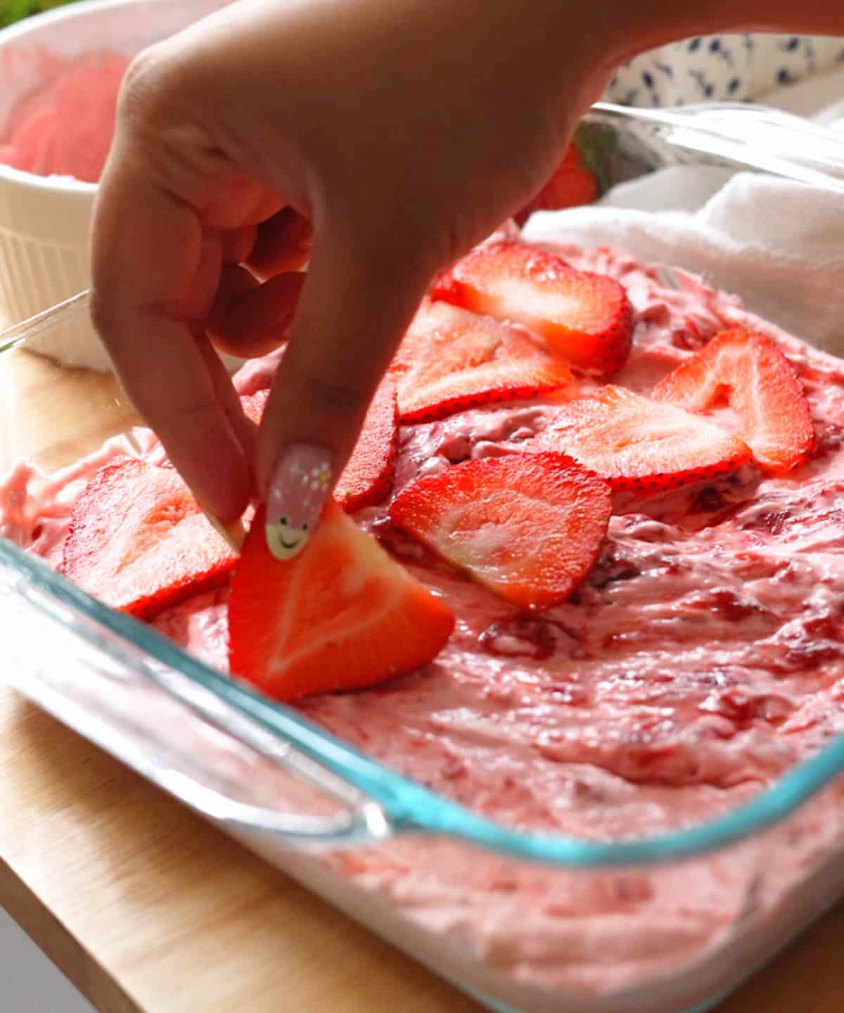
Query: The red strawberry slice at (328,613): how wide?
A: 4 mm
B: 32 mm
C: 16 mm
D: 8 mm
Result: B
